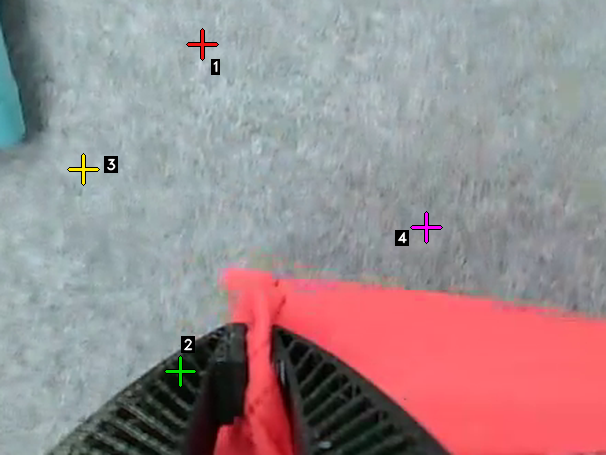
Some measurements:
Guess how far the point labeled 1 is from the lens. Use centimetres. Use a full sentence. Seen from the camera, the point labeled 1 lies at a depth of 25.3 cm.
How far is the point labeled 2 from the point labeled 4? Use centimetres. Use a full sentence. Measured in 3D, the distance from the point labeled 2 to the point labeled 4 is 16.3 cm.
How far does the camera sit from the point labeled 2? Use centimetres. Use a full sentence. The point labeled 2 is at a depth of 11.6 cm.
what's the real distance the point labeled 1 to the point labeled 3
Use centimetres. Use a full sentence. The segment joining the point labeled 1 and the point labeled 3 has a length of 6.9 cm.
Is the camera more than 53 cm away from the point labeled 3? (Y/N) N.
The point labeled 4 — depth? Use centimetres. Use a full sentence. Measured from the camera, the point labeled 4 is 25.9 cm away.
